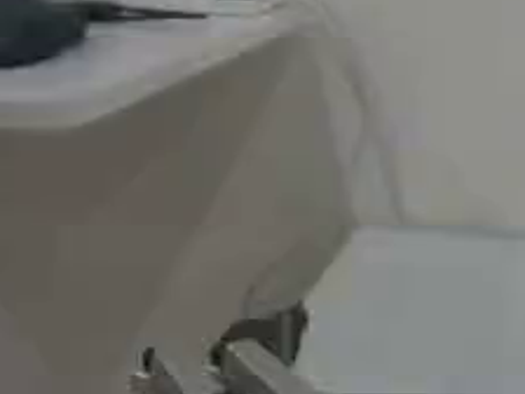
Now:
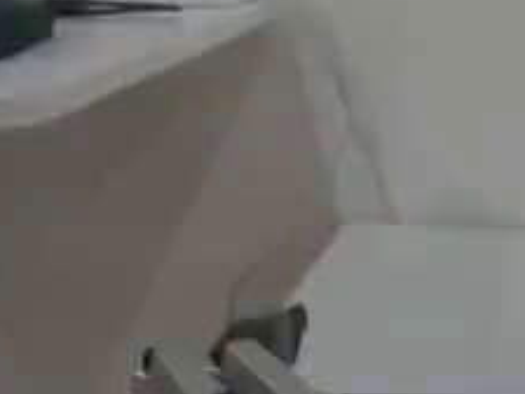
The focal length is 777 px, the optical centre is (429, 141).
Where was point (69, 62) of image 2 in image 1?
[102, 66]
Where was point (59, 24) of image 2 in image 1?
[92, 29]
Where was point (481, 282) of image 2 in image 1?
[490, 289]
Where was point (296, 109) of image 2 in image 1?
[314, 115]
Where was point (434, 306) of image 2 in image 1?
[444, 311]
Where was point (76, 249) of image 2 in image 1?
[96, 245]
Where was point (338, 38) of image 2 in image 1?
[357, 48]
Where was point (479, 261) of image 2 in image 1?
[488, 269]
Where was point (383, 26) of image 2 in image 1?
[401, 37]
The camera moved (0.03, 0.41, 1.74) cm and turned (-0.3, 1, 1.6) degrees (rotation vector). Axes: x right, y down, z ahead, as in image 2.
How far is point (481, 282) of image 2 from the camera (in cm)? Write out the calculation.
In image 1: (490, 289)
Lens distortion: small
Without the rotation = (490, 289) rotated by (0.3, -1, -1.6) degrees = (480, 283)
Shift in x = 480 - 481 = -1 px, too small to triangulate
Estimated depth ≈ 59.7 cm
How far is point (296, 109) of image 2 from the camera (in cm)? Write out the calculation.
In image 1: (314, 115)
Lens distortion: small
Without the rotation = (314, 115) rotated by (0.3, -1, -1.6) degrees = (299, 114)
Shift in y = 114 - 109 = 5 px, too small to triangulate
Estimated depth ≈ 71.1 cm
